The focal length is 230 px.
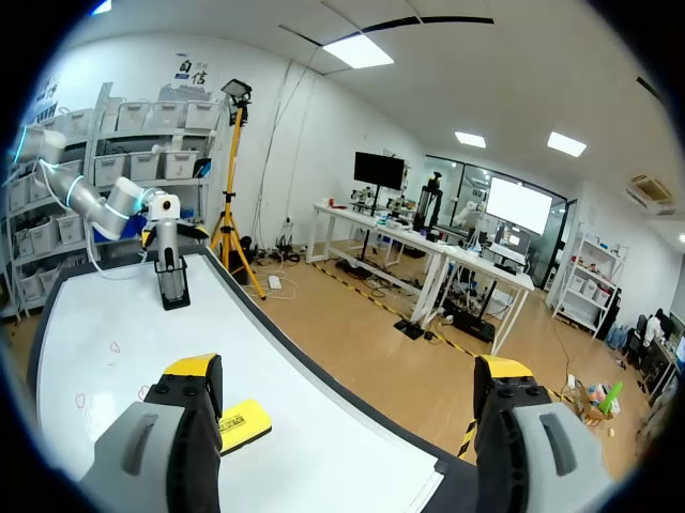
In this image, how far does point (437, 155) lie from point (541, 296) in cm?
425.7

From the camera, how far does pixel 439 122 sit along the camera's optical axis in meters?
3.397

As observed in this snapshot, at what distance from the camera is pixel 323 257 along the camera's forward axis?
9.777 feet

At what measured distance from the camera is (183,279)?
1.367 ft

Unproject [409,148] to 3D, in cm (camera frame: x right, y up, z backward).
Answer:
(141.6, 262.8, -462.2)

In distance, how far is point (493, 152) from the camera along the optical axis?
3770 mm

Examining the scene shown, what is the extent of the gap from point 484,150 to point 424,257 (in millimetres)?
2862

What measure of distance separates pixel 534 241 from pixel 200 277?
6.242 m

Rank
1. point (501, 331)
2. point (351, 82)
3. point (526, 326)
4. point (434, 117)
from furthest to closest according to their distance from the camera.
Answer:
point (434, 117)
point (351, 82)
point (526, 326)
point (501, 331)

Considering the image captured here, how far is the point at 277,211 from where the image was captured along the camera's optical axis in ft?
9.233

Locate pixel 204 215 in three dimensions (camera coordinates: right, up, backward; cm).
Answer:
(-133.5, 43.1, -177.1)

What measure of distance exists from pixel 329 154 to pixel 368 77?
1.349 meters

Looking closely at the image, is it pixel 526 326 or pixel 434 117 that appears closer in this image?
pixel 526 326

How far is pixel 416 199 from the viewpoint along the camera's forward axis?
18.694 feet

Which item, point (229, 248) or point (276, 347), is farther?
point (229, 248)

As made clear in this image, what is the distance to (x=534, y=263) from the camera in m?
4.238

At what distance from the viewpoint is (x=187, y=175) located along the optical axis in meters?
1.411

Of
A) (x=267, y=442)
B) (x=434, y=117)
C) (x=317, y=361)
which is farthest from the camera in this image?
(x=434, y=117)

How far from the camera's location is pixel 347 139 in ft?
10.653

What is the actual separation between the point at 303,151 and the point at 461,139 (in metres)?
3.271

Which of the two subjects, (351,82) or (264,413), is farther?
(351,82)

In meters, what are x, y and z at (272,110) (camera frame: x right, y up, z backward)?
(-0.914, 1.824, -2.170)

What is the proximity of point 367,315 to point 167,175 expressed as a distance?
211.0cm
